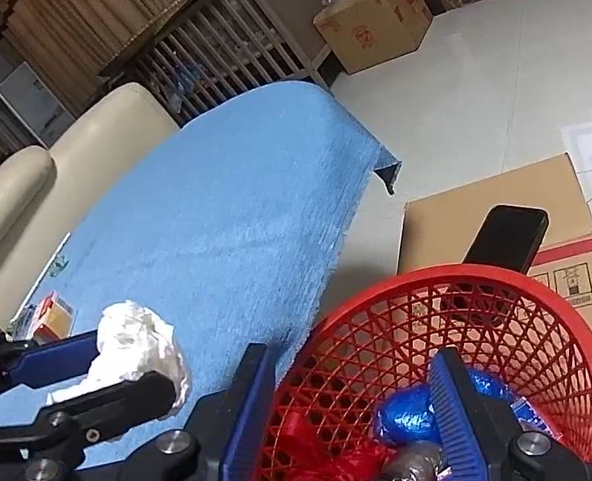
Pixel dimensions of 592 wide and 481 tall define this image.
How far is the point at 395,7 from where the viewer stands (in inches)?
80.07

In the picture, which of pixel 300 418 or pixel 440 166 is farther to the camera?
pixel 440 166

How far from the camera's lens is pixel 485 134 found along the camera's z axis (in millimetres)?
1347

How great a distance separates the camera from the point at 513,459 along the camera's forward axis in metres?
0.069

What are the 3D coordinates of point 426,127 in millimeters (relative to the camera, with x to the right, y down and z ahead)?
(467, -410, 1583)

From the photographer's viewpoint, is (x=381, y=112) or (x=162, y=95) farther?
(x=162, y=95)

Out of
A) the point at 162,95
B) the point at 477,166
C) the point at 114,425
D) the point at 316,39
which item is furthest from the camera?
the point at 162,95

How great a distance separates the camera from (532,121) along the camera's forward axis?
4.054ft

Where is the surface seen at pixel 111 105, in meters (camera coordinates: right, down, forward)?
(-0.519, -0.368, 1.171)

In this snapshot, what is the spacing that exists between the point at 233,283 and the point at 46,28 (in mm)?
4318

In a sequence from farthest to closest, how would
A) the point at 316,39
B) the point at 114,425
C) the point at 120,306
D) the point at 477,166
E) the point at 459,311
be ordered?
the point at 316,39 > the point at 477,166 > the point at 459,311 > the point at 120,306 > the point at 114,425

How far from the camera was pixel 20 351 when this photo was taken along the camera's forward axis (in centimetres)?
17.5

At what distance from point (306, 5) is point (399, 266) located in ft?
6.968

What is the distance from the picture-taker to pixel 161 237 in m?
0.562

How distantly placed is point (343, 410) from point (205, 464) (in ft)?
0.967

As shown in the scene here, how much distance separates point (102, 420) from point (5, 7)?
4.871m

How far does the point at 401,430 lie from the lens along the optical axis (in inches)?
12.59

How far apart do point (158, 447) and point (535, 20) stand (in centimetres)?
213.4

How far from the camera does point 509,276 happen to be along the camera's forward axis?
0.268 meters

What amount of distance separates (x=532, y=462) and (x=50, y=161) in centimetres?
119.8

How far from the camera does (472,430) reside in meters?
0.080

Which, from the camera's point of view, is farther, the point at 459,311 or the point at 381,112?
the point at 381,112

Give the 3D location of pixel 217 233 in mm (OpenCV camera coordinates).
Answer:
(-79, -7, 461)
